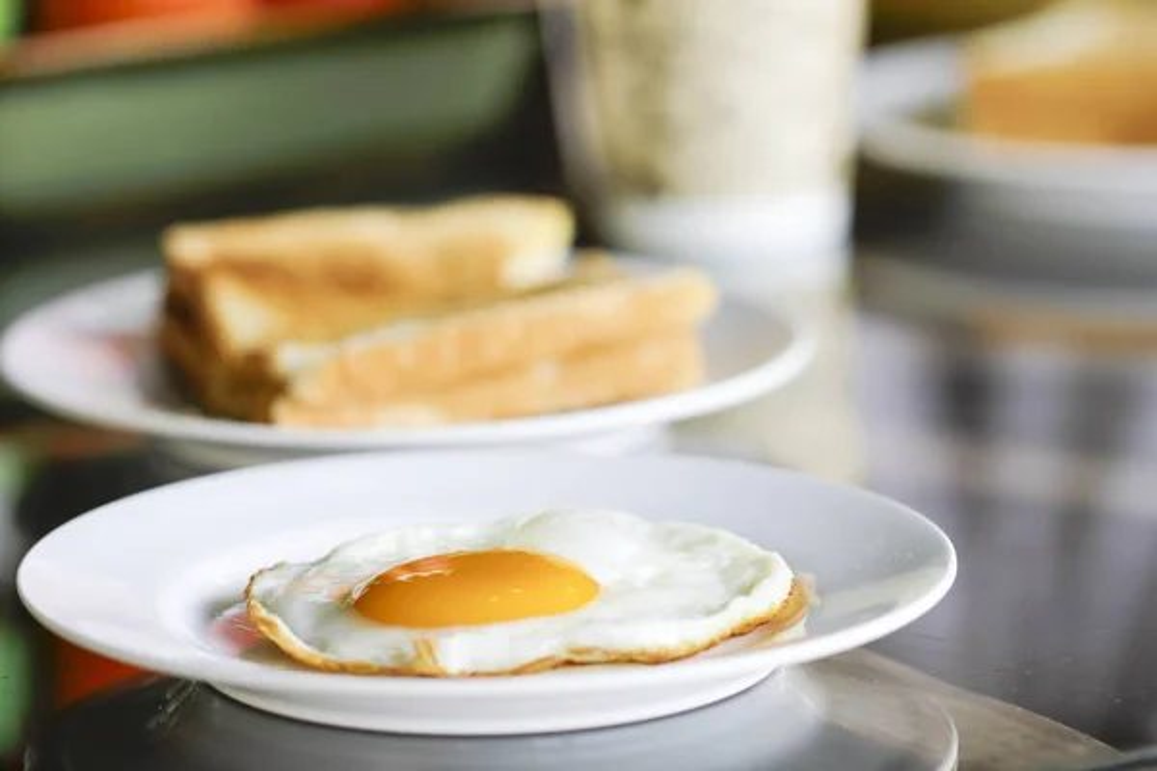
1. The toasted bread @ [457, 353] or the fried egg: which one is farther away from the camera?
The toasted bread.
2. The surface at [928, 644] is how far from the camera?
67.3 cm.
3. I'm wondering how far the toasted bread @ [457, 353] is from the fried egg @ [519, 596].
23.1 cm.
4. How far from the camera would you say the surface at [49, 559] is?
64.0 cm.
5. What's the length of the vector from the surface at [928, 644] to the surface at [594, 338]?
21.4 cm.
